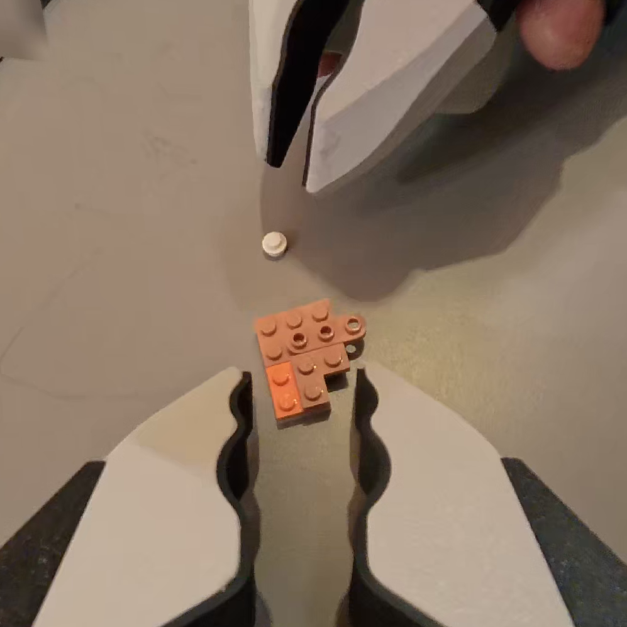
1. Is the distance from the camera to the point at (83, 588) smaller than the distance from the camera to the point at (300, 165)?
yes
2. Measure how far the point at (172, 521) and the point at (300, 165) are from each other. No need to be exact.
The Euclidean distance from the point at (172, 521) to the point at (300, 165) measures 14 centimeters.
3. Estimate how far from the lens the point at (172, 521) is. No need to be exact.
The camera's distance to the point at (172, 521) comes out to 8 centimeters.
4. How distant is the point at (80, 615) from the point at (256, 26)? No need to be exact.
The Euclidean distance from the point at (256, 26) to the point at (80, 615) measures 14 centimeters.
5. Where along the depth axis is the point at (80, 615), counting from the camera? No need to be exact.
The camera sees the point at (80, 615) at a depth of 6 centimeters.
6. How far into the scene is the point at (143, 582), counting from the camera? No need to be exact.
The point at (143, 582) appears at a camera distance of 6 centimeters.
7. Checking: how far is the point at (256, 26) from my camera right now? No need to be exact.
The distance between the lens and the point at (256, 26) is 14 centimeters.
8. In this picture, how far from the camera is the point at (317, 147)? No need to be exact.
The depth of the point at (317, 147) is 14 centimeters.
